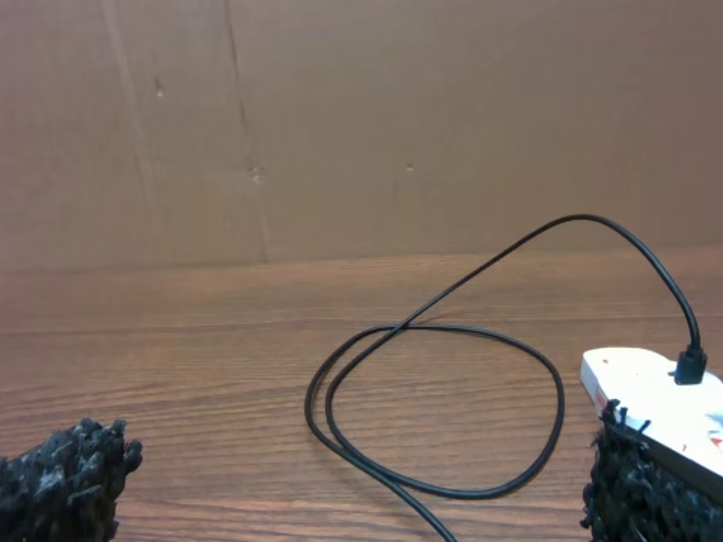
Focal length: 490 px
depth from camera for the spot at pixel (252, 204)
0.629 m
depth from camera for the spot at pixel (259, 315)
0.528 m
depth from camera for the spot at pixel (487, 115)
0.563 m
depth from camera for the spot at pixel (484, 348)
0.443 m
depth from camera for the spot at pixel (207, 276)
0.629 m
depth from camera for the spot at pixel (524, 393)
0.384 m
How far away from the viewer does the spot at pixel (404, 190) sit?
0.607 m
